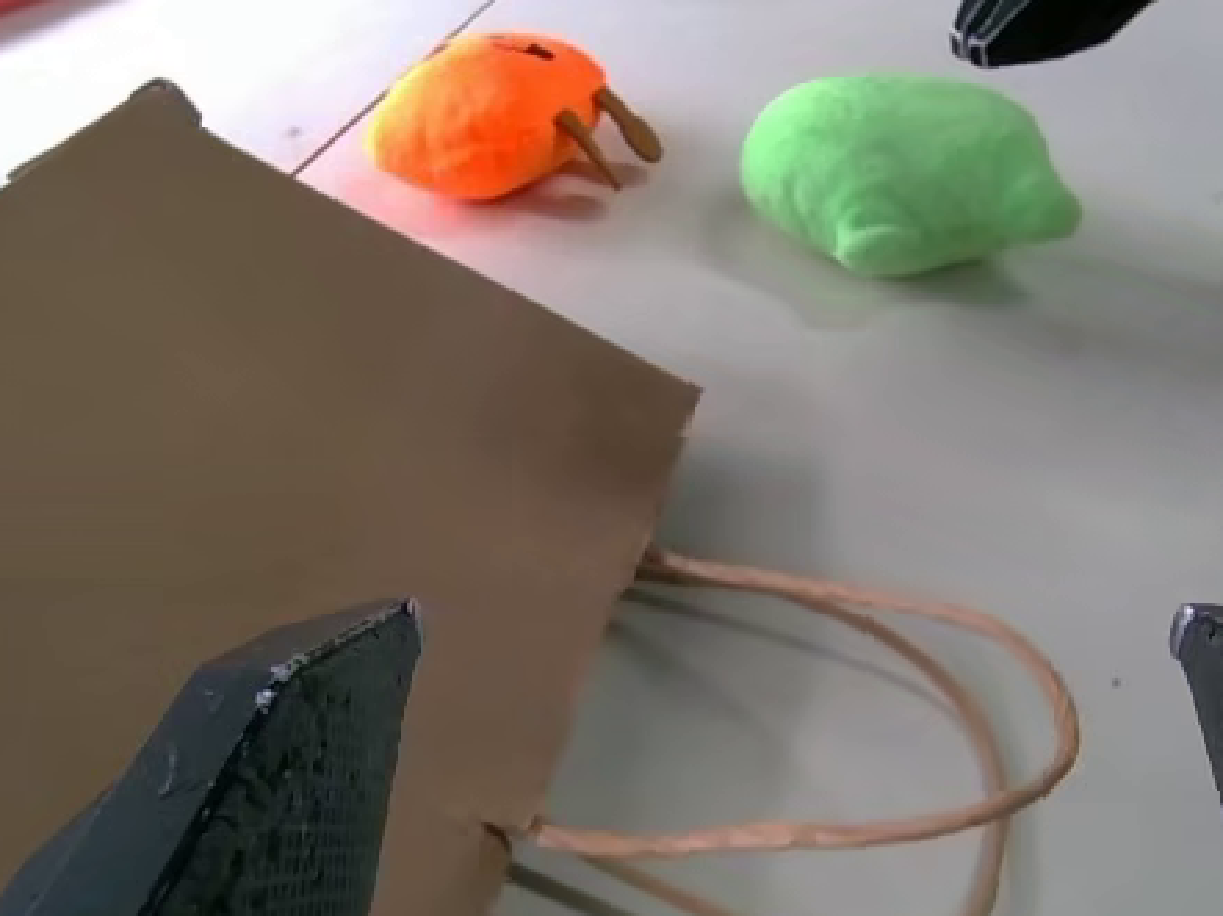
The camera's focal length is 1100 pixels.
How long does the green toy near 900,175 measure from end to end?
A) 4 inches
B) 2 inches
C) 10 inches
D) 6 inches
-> A
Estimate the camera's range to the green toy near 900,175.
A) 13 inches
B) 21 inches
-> A
